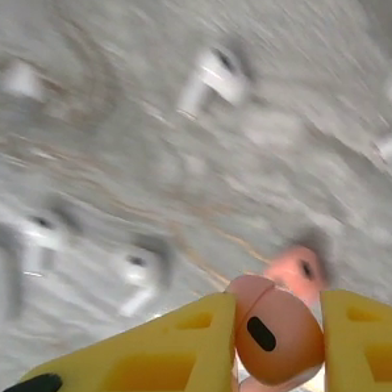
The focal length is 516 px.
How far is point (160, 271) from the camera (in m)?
0.214
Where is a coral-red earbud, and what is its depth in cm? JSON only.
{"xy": [279, 337], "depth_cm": 8.8}
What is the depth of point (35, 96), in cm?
24.7
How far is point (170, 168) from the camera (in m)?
0.219
